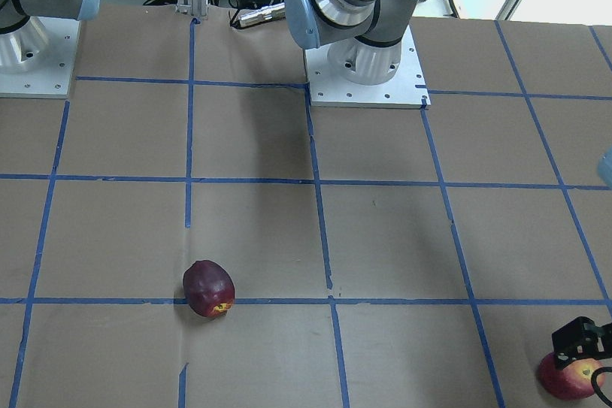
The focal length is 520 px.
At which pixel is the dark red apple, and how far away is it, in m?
(209, 289), 0.793 m
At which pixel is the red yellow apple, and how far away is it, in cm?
(572, 382), 75.8 cm
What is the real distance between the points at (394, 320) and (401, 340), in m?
0.035
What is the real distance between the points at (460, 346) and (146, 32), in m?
0.889
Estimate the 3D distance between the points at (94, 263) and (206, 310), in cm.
21.5
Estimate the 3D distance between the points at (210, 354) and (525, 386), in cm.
48.8
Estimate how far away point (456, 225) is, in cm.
94.8
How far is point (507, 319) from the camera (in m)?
0.865
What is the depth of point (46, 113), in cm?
103.8
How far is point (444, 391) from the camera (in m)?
0.801
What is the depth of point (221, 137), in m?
1.029
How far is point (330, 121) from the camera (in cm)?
105.7
